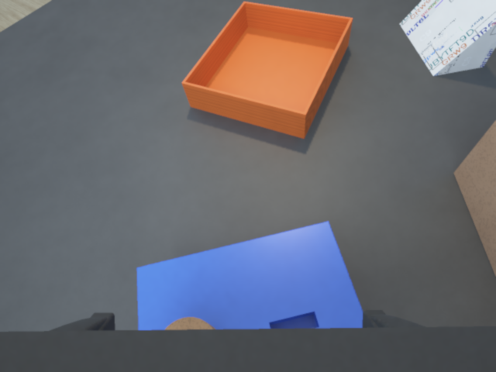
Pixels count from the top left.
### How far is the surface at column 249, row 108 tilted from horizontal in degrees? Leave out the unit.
90

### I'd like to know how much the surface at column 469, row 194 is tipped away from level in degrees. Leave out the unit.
90

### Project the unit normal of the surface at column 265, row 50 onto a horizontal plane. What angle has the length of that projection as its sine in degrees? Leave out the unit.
0

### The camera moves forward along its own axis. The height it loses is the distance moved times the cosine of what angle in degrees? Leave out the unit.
31

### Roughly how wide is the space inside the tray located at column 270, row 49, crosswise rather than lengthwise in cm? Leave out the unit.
10

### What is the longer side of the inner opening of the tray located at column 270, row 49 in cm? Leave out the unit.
12

